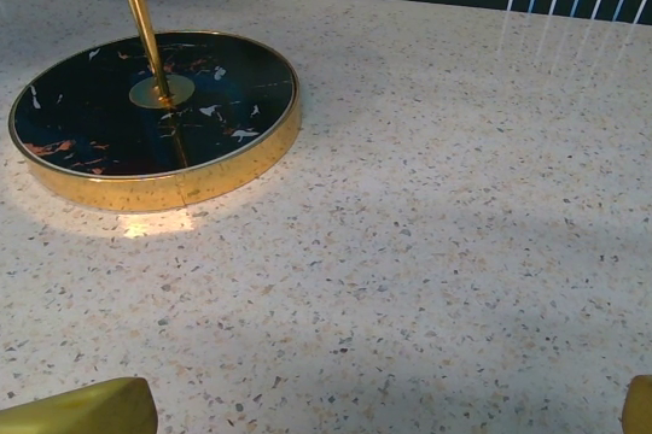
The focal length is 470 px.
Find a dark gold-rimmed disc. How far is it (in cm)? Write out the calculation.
Pixel: (106, 152)
Opposite edges: (15, 143), (298, 101)
Apparent span = √((298 - 15)² + (143 - 101)²) = 286 px
Physical span ≈ 14.2 cm
Depth = focal length × physical span / apparent span = 470 × 14.2 / 286 = 23.3 cm
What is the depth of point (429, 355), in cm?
18.7
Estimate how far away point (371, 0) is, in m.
0.418
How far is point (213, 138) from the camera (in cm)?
24.1
